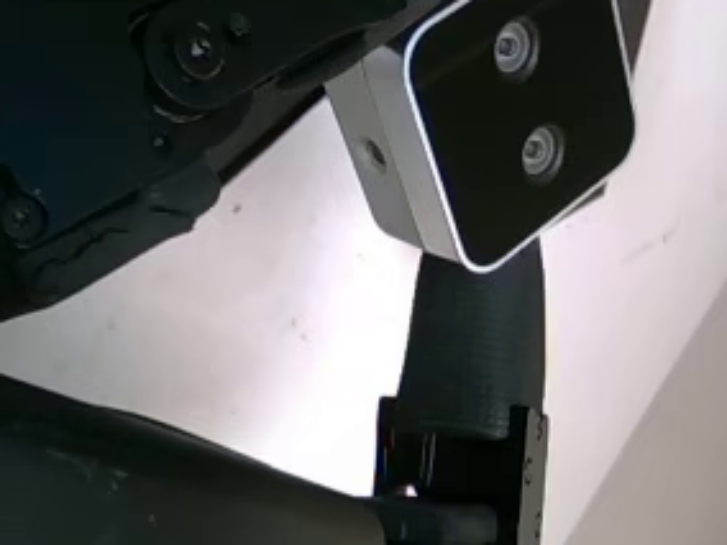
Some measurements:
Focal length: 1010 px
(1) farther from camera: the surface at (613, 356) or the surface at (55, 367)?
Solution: the surface at (613, 356)
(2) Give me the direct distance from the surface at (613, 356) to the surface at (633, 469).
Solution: about 32.8 cm
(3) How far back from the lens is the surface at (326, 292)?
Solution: about 31.7 cm
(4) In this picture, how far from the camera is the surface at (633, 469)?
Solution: about 92.1 cm
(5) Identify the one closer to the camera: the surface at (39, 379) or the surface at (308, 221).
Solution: the surface at (39, 379)
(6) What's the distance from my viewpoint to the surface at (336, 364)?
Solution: about 34.0 cm
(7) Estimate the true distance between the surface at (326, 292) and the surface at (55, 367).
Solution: about 10.6 cm
